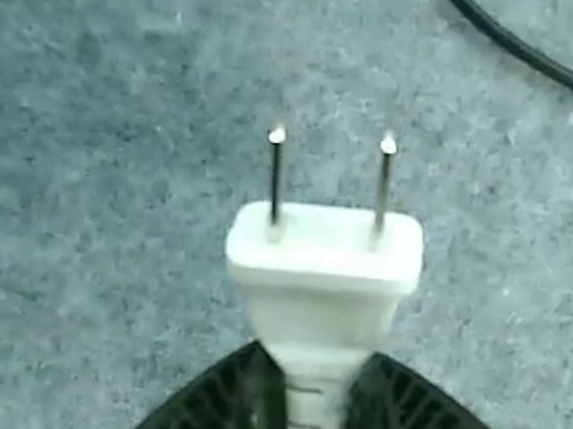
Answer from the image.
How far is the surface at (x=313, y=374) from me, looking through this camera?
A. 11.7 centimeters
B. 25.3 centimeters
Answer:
A. 11.7 centimeters
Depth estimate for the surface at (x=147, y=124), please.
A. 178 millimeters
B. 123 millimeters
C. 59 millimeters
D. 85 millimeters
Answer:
A. 178 millimeters
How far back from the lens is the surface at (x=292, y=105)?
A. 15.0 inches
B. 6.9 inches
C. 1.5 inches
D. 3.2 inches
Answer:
B. 6.9 inches
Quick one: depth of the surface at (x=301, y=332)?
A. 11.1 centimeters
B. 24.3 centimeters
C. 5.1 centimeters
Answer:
A. 11.1 centimeters
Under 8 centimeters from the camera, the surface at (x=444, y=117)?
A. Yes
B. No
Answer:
B. No
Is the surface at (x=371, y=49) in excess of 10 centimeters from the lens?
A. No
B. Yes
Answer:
B. Yes
